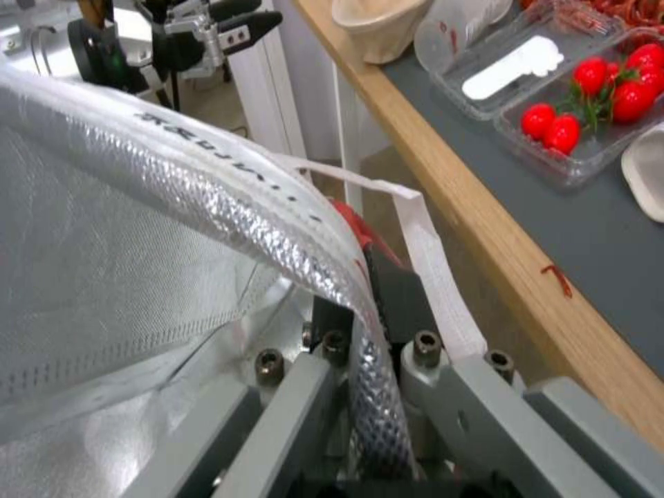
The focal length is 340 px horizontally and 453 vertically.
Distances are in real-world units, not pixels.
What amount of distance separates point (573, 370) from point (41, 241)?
0.947ft

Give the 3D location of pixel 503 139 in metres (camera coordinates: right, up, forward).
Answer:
(0.171, 0.084, 0.332)

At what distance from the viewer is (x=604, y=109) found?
1.003 ft

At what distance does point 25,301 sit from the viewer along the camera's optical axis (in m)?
0.14

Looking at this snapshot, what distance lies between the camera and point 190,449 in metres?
0.07

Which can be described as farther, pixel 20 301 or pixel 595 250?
pixel 595 250

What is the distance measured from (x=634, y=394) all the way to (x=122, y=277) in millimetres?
283

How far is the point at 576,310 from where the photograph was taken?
0.23m

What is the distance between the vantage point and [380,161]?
4.942 ft

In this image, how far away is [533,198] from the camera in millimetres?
285

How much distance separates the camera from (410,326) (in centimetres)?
10.3

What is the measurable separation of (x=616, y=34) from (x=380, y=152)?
3.921 ft

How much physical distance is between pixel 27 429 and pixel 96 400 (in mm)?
27

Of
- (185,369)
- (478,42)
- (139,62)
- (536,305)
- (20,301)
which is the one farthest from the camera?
(478,42)

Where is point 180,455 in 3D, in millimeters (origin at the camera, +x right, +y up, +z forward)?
(-29, -30, 65)

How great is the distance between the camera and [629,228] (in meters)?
0.25

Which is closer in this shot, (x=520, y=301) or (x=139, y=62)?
(x=520, y=301)

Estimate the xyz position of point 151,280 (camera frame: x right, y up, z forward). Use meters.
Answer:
(-0.090, -0.011, 0.167)

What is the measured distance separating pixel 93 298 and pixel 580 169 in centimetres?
33.3

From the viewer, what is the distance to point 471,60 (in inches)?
15.76

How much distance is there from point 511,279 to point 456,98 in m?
0.18

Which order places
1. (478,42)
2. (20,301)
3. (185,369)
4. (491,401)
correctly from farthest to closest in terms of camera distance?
1. (478,42)
2. (185,369)
3. (20,301)
4. (491,401)

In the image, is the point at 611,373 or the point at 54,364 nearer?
the point at 54,364
